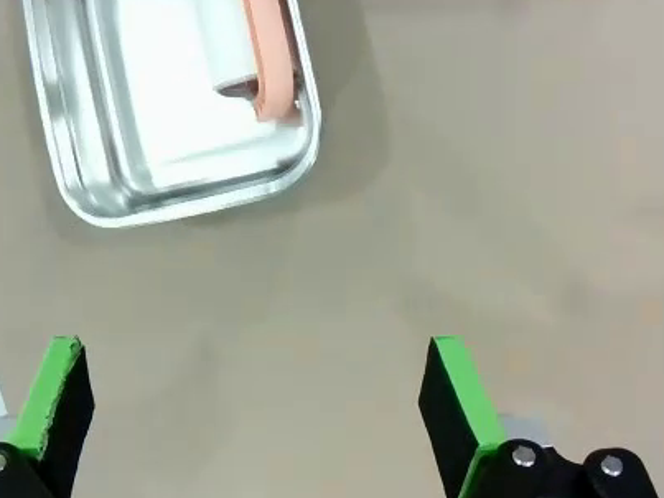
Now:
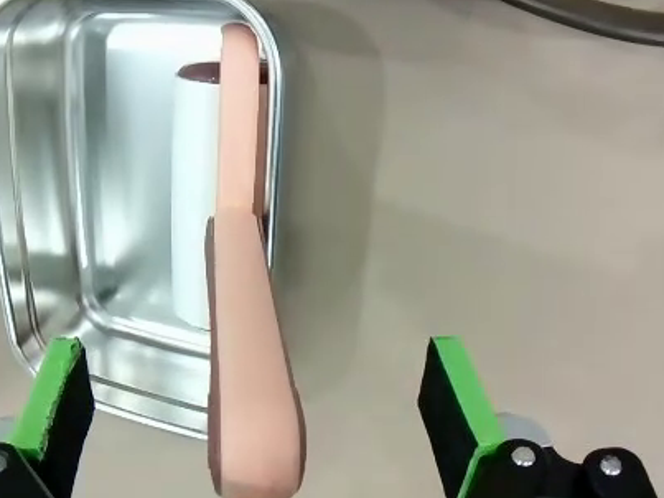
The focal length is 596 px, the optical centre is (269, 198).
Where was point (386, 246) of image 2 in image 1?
[376, 8]
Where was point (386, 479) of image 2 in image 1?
[470, 258]
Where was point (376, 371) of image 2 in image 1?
[414, 130]
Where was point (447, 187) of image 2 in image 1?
out of view
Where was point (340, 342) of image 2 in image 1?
[371, 112]
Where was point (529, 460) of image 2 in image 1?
on the gripper
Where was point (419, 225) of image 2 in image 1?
out of view
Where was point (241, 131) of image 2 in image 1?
out of view
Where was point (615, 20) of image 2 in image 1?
out of view
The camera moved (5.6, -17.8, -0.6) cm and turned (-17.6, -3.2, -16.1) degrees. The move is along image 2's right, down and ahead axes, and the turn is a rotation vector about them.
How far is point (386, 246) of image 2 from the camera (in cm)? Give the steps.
In image 1: (376, 8)
Lens distortion: too large to triangulate
Estimated depth ≈ 25.1 cm
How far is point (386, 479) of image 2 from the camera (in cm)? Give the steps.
In image 1: (470, 258)
Lens distortion: too large to triangulate
Estimated depth ≈ 29.0 cm
